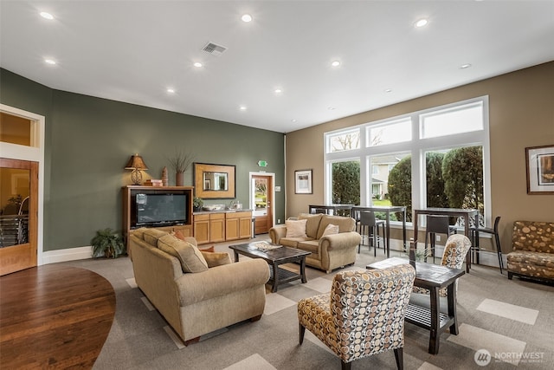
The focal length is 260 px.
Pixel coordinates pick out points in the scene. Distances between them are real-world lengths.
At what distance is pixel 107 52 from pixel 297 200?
6.46 m

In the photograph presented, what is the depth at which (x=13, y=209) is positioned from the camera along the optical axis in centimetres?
479

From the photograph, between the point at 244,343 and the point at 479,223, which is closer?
the point at 244,343

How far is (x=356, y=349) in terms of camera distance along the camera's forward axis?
6.08 feet

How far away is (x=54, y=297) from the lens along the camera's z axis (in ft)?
11.7

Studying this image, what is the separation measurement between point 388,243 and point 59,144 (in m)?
7.20

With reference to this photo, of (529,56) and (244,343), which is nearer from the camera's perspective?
(244,343)

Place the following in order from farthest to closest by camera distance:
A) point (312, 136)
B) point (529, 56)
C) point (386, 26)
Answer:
1. point (312, 136)
2. point (529, 56)
3. point (386, 26)

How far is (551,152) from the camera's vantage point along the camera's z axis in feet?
14.2

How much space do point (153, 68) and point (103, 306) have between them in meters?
3.70

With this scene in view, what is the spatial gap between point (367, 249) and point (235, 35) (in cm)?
539

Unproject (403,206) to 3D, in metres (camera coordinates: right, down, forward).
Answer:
(2.99, 0.51, 6.20)

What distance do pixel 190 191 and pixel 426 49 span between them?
571cm

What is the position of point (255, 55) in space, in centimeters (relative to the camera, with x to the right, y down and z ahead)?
(-33, -200, 408)

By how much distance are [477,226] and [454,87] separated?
284 centimetres

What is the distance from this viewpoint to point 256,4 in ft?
9.73

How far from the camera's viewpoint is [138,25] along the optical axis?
331 cm

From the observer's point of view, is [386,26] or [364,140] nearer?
[386,26]

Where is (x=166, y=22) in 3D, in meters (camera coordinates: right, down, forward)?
(-1.37, -2.02, 3.25)

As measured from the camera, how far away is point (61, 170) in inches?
215

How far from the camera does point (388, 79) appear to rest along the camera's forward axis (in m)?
4.99

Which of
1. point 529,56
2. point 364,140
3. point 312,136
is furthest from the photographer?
point 312,136

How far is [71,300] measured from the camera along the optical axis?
3463 millimetres
